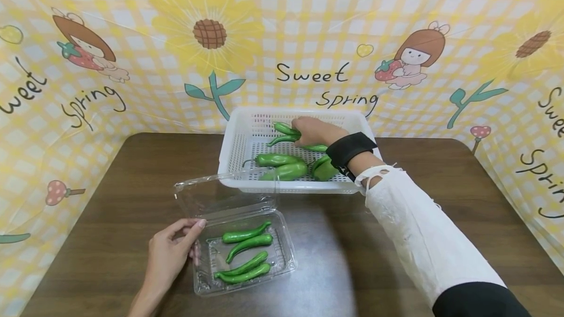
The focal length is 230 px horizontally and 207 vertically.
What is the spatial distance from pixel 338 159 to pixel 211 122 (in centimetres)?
38.6

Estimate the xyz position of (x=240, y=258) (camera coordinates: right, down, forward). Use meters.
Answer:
(-0.083, 0.225, 0.459)

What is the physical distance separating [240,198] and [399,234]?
1.157 feet

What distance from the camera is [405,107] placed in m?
0.594

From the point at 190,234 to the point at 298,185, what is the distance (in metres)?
0.214

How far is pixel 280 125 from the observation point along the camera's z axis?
0.581m

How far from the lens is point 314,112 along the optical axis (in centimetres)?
62.8

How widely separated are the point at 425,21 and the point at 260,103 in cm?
38.3

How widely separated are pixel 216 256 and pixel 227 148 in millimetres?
244

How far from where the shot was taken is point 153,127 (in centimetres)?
64.8

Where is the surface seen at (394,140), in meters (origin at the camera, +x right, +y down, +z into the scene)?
(0.349, -0.061, 0.698)

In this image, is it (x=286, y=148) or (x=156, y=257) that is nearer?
(x=156, y=257)

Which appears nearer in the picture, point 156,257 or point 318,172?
point 156,257

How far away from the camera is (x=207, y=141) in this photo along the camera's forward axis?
665mm

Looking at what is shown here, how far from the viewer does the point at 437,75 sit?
0.507 meters

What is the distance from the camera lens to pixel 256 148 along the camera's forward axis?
642 millimetres

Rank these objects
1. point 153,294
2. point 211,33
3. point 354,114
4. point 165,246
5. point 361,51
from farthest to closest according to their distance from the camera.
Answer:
point 354,114
point 361,51
point 211,33
point 165,246
point 153,294

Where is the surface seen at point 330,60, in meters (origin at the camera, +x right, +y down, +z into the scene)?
(0.101, -0.225, 0.474)

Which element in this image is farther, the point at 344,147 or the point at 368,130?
the point at 368,130

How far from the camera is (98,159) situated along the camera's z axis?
21.66 inches

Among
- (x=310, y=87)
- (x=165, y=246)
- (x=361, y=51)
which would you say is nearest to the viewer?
(x=165, y=246)

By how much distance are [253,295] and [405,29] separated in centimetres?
61.0

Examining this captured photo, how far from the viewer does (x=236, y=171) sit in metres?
0.522
